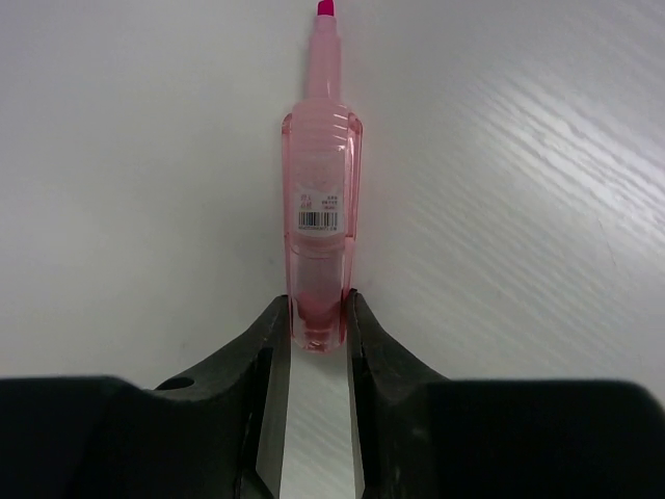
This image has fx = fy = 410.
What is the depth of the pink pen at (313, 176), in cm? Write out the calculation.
Real size ~ 2.5 cm
Opposite edges: (284, 176), (358, 176)
Apparent size = 358 - 284 = 74 px
Distance from the camera = focal length * real size / apparent size = 410 * 2.5 / 74 = 13.9 cm
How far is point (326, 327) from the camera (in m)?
0.145
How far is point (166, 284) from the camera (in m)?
0.161
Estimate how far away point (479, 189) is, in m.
0.136
